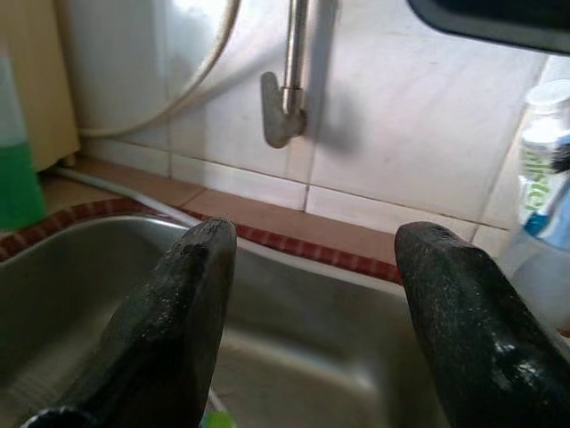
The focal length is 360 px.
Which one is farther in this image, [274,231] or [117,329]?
[274,231]

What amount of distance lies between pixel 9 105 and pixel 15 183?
71mm

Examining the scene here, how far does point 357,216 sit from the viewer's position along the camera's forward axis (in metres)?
0.42

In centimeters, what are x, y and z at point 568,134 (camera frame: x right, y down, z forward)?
(18.1, -4.8, 22.9)

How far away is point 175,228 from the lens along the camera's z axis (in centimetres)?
40.2

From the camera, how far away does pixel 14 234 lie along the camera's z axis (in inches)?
13.42

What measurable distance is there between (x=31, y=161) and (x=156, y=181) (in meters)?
0.15

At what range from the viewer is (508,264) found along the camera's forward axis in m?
0.29

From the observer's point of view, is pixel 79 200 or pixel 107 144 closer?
pixel 79 200

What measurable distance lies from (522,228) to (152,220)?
36.3cm

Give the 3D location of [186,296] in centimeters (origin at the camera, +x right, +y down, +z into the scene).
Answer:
(-1.8, 1.5, 6.3)

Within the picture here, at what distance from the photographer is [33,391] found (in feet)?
1.17

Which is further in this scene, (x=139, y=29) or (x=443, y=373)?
(x=139, y=29)

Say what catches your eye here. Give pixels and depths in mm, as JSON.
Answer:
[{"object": "tap", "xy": [290, 88], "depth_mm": 346}]

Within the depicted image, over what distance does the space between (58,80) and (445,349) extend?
49.6 cm

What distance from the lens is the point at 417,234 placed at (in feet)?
0.30

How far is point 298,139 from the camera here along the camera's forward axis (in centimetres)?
40.7

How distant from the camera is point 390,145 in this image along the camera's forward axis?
1.246 ft
